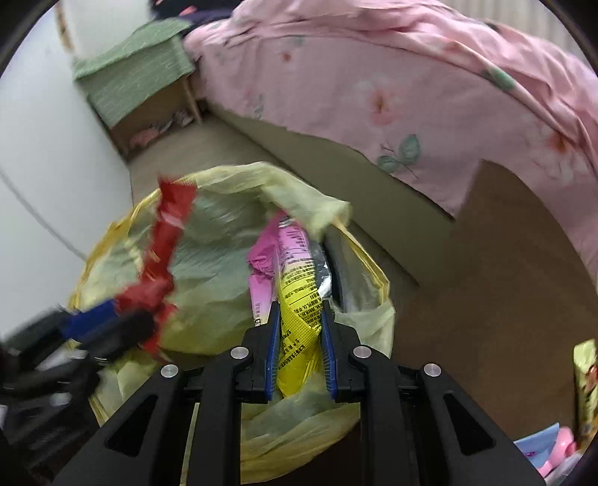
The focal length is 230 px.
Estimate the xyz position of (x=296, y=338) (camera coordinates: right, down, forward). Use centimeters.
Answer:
(-0.2, 4.0, 10.3)

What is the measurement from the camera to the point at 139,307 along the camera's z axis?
0.327 feet

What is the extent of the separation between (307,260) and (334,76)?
458mm

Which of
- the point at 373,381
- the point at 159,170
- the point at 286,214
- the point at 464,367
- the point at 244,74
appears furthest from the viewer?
the point at 159,170

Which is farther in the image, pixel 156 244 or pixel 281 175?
pixel 281 175

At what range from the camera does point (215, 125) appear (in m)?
1.21

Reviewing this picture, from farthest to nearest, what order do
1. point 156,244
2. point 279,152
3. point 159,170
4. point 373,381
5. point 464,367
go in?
point 159,170
point 279,152
point 156,244
point 464,367
point 373,381

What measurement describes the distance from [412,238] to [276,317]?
489mm

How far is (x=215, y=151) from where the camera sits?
3.463 ft

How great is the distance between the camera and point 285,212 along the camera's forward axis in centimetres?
15.2

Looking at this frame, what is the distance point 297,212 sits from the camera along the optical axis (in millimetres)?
144

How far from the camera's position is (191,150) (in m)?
1.11

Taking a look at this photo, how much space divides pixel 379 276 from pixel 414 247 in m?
0.45

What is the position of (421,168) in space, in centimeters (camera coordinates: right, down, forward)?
(22.2, -15.1, 36.2)

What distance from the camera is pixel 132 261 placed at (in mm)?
169

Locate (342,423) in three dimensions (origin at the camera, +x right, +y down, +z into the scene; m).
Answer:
(0.020, 0.079, 0.083)

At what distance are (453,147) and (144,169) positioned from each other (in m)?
1.48

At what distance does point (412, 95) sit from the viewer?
0.28m

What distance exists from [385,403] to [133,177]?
1545 millimetres

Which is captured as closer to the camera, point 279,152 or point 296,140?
point 296,140

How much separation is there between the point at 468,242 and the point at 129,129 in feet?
6.17

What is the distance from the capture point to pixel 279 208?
157 mm
